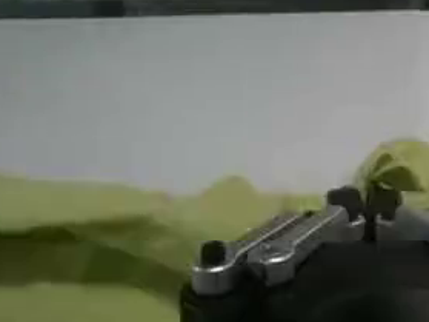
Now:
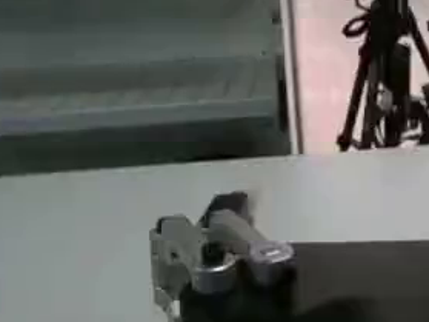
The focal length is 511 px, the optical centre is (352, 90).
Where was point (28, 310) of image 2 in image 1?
[232, 116]
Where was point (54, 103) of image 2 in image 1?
out of view
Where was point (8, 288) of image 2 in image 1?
[210, 99]
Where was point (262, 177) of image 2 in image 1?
out of view
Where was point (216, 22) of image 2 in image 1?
out of view
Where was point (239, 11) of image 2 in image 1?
out of view
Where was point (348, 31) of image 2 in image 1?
out of view
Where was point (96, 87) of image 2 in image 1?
out of view
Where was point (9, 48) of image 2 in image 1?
out of view
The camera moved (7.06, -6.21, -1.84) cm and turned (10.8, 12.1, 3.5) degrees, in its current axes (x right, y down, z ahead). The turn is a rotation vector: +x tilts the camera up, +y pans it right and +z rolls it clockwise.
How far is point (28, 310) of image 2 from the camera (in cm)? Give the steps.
Same point in image 1: (232, 116)
Lens distortion: too large to triangulate
Estimated depth ≈ 36.8 cm
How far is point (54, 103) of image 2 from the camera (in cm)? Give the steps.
Same point in image 1: out of view, so can't triangulate
Estimated depth ≈ 108.8 cm
